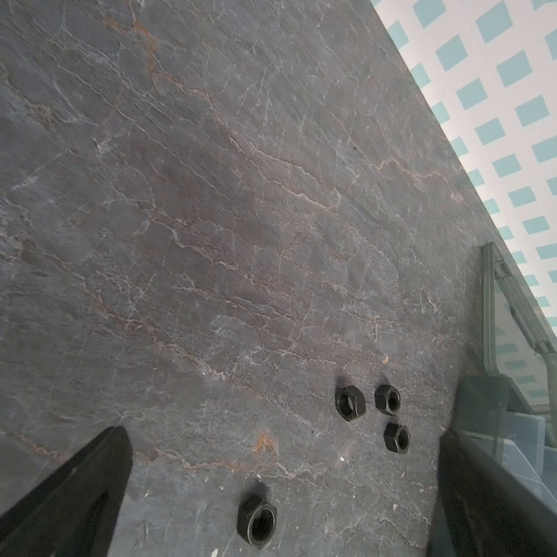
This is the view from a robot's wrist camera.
tool tip to the black nut near (257, 515) along axis: 0.041m
the black nut near (257, 515) left or right of hand: left
the black nut near (257, 515) vert. offset from the tool axis, wrist cam: down: 0.113m
